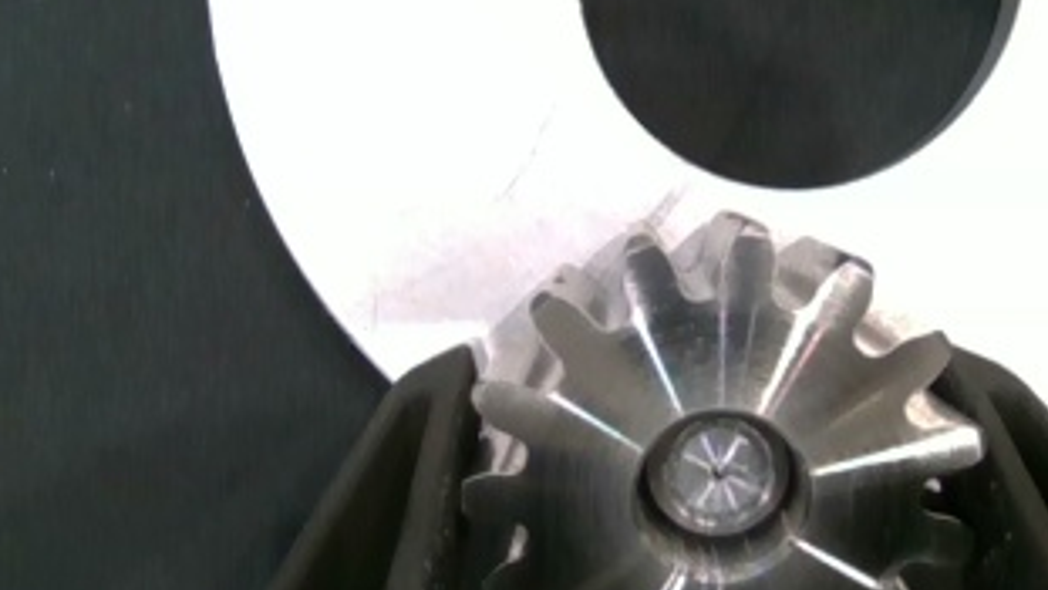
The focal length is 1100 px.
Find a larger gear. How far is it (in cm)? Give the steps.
Location: (722, 429)
Edge pixels: (480, 404), (959, 554)
Size in pixels = sqrt((959 - 480)^2 + (554 - 404)^2) = 502 px
Real size ≈ 4.8 cm
Depth = focal length * real size / size in pixels = 1100 * 4.8 / 502 = 10.5 cm
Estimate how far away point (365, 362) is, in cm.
13.9
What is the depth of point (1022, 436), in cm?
10.3
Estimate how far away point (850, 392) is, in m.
0.101
